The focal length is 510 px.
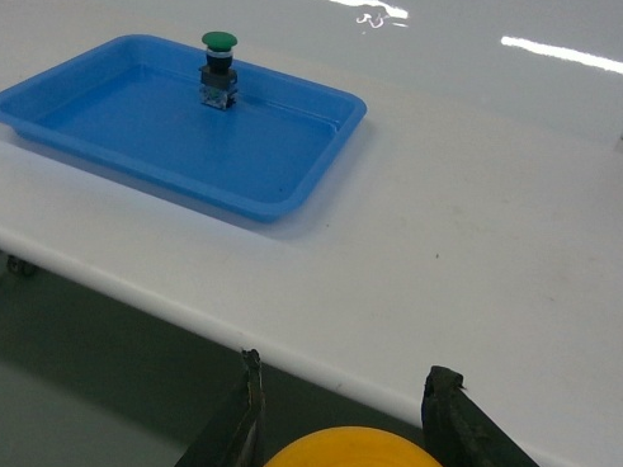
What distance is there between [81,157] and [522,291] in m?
0.413

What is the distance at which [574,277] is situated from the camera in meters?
0.461

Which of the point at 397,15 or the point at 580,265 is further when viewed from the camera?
the point at 397,15

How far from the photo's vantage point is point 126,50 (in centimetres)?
63.2

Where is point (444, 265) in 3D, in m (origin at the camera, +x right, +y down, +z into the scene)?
(0.116, 0.029, 0.445)

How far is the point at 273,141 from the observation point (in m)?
0.554

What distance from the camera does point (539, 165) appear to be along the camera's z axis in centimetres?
61.0

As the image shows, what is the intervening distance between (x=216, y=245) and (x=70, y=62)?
0.310 m

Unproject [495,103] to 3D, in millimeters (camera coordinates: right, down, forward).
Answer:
(248, -175, 708)

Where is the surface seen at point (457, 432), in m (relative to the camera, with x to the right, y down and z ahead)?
(0.023, 0.031, 0.078)

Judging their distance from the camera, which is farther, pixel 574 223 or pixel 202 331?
pixel 574 223

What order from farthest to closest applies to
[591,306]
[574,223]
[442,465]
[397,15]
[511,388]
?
[397,15] → [574,223] → [591,306] → [511,388] → [442,465]

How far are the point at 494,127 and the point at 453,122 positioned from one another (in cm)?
5.4

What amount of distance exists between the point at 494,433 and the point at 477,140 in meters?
0.600

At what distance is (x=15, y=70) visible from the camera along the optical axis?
604 mm

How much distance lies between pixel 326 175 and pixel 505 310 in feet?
0.706

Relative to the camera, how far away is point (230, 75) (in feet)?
1.874

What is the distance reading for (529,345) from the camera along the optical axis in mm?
389

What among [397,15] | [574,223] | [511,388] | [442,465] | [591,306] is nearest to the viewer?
[442,465]

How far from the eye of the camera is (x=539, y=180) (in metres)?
0.581

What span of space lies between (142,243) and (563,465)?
0.341 metres

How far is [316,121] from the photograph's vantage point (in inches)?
23.67

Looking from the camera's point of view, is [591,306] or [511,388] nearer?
[511,388]
